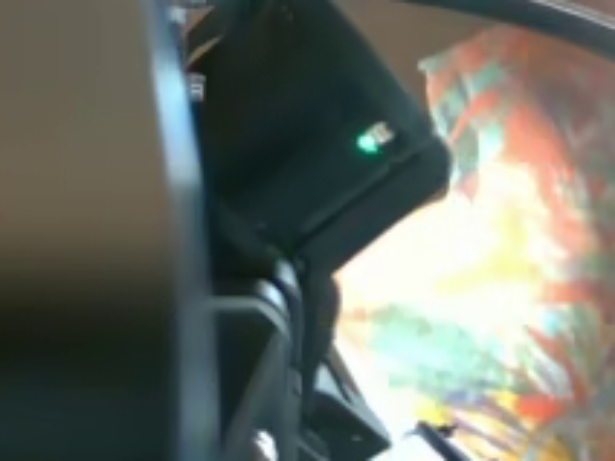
Operator: I need the actual distance from the point at (x=561, y=146) to the point at (x=233, y=94), not the on-screen one.
Robot: Measured in 3D, the distance from the point at (x=561, y=146) to the point at (x=233, y=94) is 2.57 meters.
Operator: What is the distance between the camera and the point at (x=520, y=404)?
Robot: The point at (x=520, y=404) sits 2.98 meters from the camera.
Operator: The point at (x=233, y=94) closer than the point at (x=590, y=221)? Return a boolean.
Robot: true
